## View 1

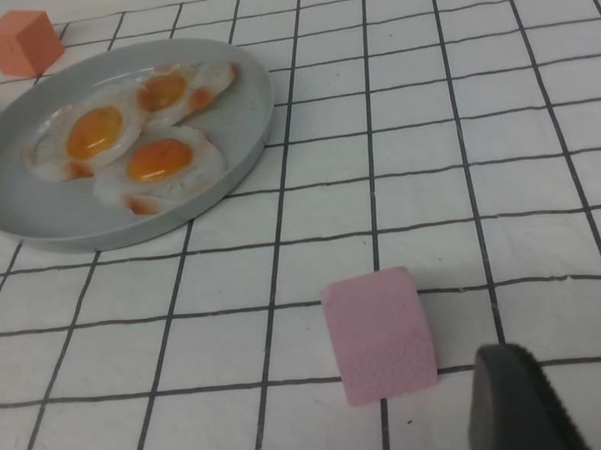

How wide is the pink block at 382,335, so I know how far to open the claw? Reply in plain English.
It measures about 3.6 centimetres.
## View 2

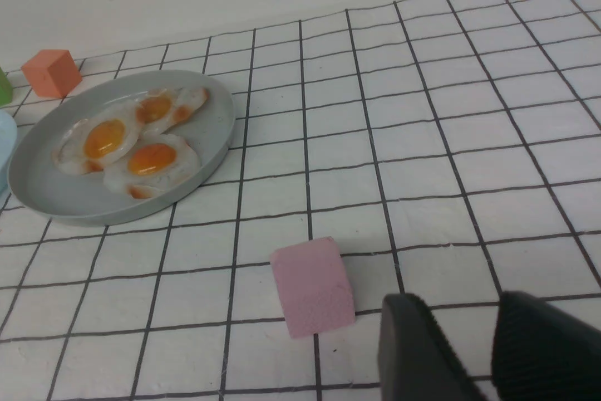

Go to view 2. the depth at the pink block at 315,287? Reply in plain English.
I'd say 24.7 centimetres.
